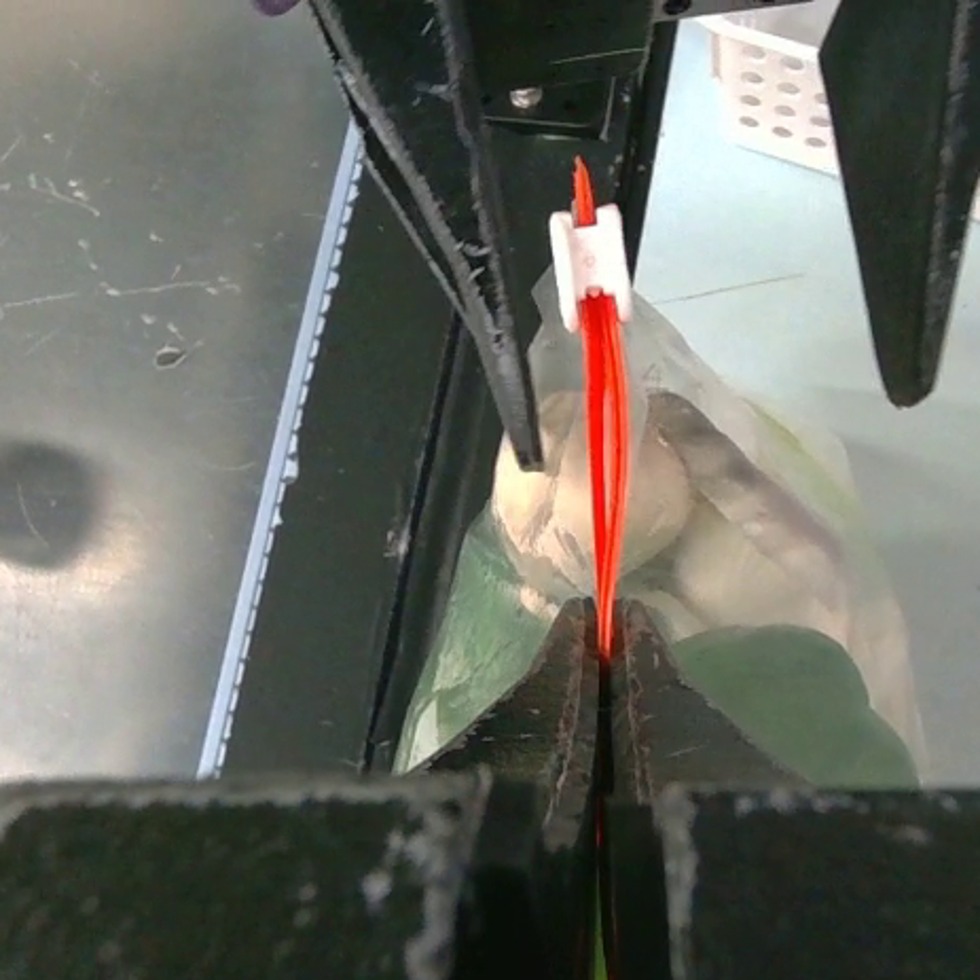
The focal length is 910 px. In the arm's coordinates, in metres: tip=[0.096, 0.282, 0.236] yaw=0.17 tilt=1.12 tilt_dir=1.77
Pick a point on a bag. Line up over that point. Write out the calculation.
Bag: pixel (750, 561)
Going straight down, the gripper lands at: (647, 682)
Offset right in the image ≈ 0.027 m
Offset up in the image ≈ 0.016 m
Image right, in the arm's axes = (cos(yaw), sin(yaw)) = (cos(0.17), sin(0.17)) = (0.986, 0.169)
Image up, in the arm's axes = (-sin(yaw), cos(yaw)) = (-0.169, 0.986)
Move = offset right × image right + offset up × image up = 0.027 × (0.986, 0.169) + 0.016 × (-0.169, 0.986) = (0.024, 0.020) m
Target = tip + move = (0.096, 0.282) + (0.024, 0.020) = (0.120, 0.302) m
Length of the move = √(0.024² + 0.020²) = 0.031 m
Lined up before the move (within 0.02 m)? 0.031 ≥ 0.02, so no
